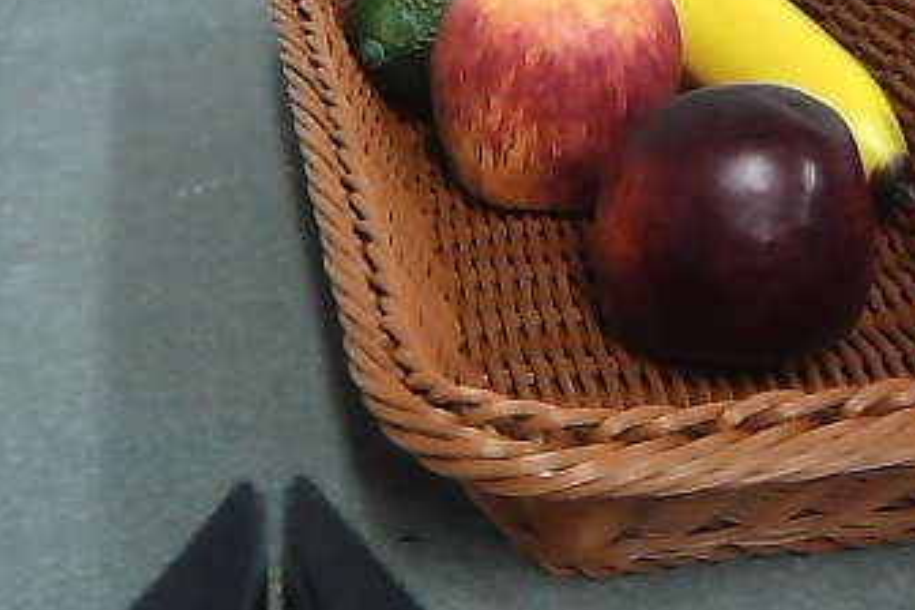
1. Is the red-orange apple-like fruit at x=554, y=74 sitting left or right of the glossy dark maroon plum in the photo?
Left.
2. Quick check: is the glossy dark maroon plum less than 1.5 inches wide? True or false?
False.
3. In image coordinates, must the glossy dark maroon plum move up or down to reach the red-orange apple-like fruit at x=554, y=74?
Up.
